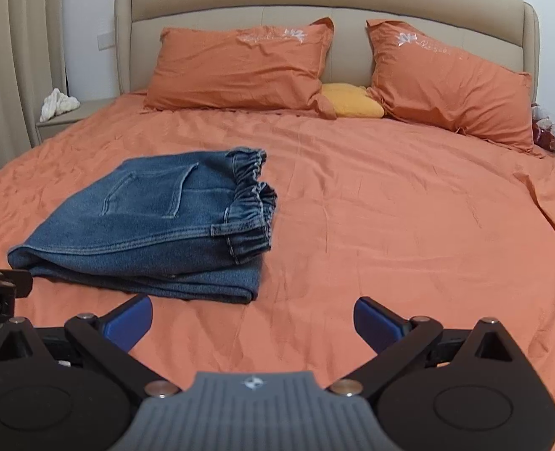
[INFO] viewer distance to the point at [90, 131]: 90 centimetres
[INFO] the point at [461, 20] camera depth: 95 centimetres
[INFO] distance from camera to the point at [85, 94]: 156 centimetres
